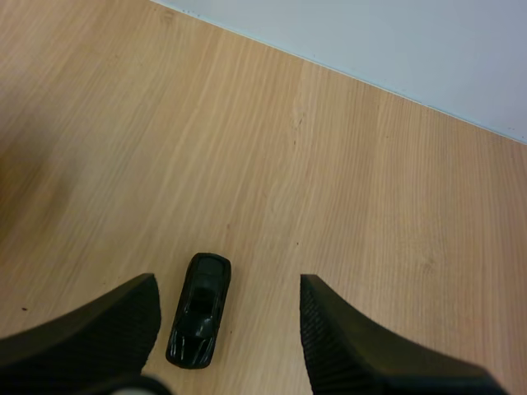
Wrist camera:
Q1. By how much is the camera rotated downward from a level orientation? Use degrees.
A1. About 65°.

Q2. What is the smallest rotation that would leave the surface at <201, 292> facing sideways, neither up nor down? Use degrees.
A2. About 81°.

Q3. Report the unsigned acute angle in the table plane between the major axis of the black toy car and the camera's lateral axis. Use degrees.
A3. About 79°.

